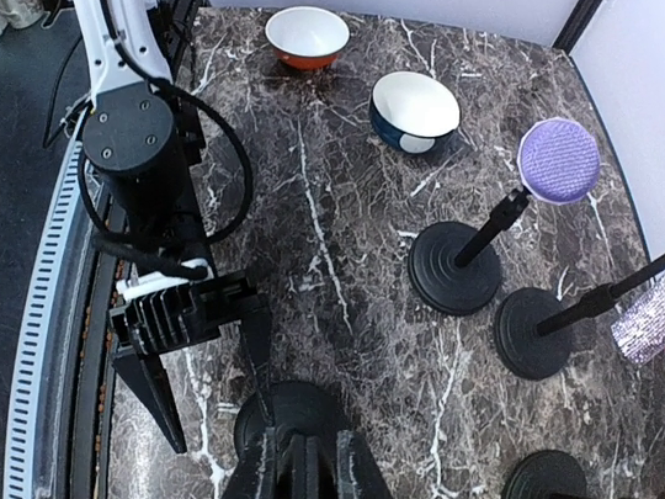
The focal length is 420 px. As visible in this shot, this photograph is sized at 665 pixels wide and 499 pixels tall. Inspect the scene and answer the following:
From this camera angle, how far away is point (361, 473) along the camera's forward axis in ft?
0.244

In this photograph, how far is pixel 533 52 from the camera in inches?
26.62

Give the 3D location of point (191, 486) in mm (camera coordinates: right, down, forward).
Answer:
(-133, 230, 350)

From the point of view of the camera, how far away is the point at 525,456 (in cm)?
39.7

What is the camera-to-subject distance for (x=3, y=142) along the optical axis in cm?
46.4

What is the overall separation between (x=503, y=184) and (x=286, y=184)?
0.289 meters

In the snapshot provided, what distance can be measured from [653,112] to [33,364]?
3.025 ft

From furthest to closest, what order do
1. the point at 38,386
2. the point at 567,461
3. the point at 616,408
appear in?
the point at 616,408 > the point at 567,461 > the point at 38,386

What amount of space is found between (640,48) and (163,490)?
91.2cm

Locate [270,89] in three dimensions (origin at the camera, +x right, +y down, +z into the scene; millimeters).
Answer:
(-84, -221, 552)

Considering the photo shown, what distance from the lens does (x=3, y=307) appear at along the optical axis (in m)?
0.381

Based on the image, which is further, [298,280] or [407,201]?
[407,201]

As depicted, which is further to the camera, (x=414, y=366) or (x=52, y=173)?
(x=52, y=173)

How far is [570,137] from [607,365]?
404 millimetres

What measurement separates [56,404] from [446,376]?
1.356 ft

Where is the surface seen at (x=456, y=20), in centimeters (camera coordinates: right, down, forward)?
(24.7, -44.1, 71.6)

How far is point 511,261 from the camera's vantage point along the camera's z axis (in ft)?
1.606

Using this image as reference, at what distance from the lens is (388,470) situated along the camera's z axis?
0.381 metres

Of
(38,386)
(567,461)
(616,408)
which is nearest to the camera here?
(38,386)

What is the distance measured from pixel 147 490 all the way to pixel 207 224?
0.294 m

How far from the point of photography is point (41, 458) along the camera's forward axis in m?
0.328

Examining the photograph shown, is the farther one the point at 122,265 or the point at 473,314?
the point at 473,314

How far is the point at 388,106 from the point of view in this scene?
0.502 metres
